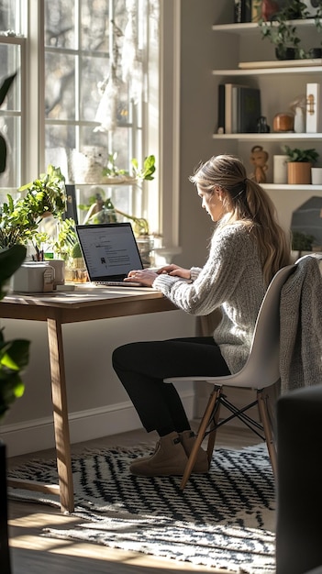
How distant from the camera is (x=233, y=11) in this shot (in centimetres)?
553

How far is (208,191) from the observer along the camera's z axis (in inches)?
162

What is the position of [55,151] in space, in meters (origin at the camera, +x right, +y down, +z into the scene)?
(-0.46, -0.59, 4.80)

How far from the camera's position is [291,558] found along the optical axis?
99.8 inches

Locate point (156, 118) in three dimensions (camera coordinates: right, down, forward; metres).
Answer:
(-0.02, -0.80, 5.20)

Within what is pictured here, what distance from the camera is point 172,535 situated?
3.52m

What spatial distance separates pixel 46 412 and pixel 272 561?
67.2 inches

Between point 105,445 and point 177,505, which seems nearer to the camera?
point 177,505

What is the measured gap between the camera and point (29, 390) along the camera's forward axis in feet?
15.2

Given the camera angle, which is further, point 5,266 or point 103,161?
point 103,161

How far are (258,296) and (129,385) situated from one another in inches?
25.5

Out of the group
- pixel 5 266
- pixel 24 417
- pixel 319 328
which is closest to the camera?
pixel 5 266

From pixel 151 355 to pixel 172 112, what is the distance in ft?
5.16

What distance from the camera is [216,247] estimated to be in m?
3.88

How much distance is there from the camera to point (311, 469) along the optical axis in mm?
2480

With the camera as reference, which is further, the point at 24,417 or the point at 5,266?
the point at 24,417

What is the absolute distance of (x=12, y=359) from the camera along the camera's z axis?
7.09 feet

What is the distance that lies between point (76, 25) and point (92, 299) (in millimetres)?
1583

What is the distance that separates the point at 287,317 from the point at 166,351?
563mm

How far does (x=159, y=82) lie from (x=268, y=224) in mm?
1475

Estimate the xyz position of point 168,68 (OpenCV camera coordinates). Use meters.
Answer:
(0.03, -1.04, 5.19)

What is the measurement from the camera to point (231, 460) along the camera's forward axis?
4.52 metres

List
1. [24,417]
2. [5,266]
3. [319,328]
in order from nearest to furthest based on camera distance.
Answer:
[5,266], [319,328], [24,417]
